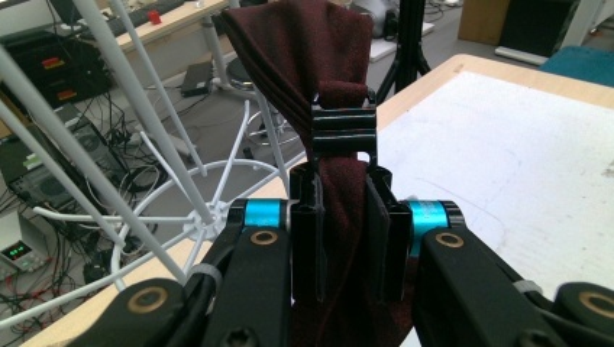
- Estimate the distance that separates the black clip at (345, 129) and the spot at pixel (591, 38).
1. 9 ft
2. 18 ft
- 1
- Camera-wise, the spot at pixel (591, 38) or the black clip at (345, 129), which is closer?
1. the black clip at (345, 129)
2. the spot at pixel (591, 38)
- 1
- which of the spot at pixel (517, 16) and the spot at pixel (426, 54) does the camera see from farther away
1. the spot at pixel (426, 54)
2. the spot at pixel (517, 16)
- 1
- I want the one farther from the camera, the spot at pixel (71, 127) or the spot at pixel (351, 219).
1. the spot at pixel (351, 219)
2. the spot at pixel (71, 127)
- 2
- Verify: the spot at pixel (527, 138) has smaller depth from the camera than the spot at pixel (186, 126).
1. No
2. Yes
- 2
